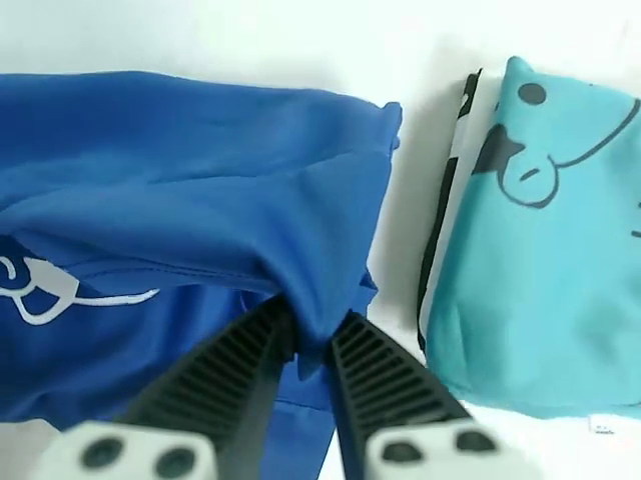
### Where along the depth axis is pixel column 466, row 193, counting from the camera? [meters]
Its depth is about 0.197m.

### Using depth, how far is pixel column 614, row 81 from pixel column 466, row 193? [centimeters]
Estimated: 12.2cm.

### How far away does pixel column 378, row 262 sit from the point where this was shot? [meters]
0.236m or so.

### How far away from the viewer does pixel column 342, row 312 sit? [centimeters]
12.5cm or so.

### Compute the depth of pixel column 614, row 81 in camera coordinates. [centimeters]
Roughly 24.2cm.

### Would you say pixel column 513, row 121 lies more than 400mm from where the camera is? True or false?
false

